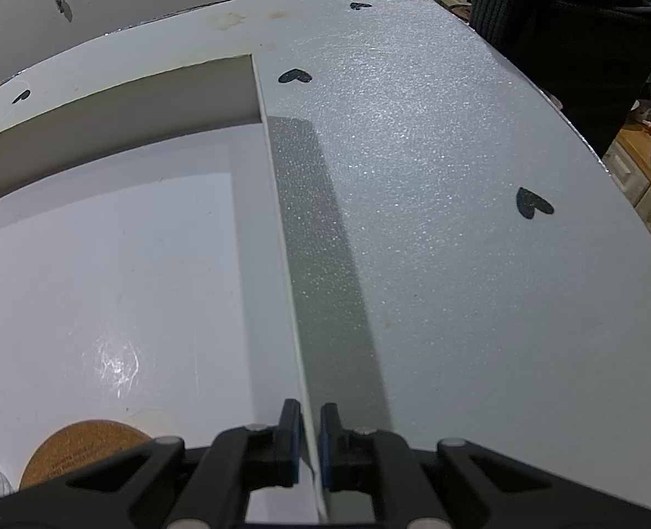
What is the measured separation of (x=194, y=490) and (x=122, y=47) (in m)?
0.505

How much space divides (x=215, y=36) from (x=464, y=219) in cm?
33.2

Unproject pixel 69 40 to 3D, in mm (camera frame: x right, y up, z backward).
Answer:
(-697, 654, -857)

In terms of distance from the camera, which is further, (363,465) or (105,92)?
(105,92)

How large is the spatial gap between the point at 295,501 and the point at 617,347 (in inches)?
7.05

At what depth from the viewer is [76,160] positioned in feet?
0.885

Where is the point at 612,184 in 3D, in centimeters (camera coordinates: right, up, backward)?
(20.9, 6.5, -24.4)

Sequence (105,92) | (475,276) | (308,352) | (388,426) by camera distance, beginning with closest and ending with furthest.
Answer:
(388,426) → (308,352) → (475,276) → (105,92)

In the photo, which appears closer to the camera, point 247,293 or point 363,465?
point 363,465

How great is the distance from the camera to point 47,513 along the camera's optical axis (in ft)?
0.148

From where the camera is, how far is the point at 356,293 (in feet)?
0.648

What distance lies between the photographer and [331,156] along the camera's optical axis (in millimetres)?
254

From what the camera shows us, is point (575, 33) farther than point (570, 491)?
Yes

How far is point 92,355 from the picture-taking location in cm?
18.0

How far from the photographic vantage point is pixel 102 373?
0.573ft

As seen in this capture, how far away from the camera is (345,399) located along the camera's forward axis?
0.551ft

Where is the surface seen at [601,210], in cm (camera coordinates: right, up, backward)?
(18.5, 4.1, -22.9)

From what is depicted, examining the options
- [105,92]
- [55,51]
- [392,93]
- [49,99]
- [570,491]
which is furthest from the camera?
[55,51]

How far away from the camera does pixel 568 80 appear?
1.455 feet

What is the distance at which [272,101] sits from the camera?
29.6 cm

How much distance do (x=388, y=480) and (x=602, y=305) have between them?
0.189 meters

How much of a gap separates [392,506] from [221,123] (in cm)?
27.6

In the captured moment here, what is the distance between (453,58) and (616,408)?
1.038 ft
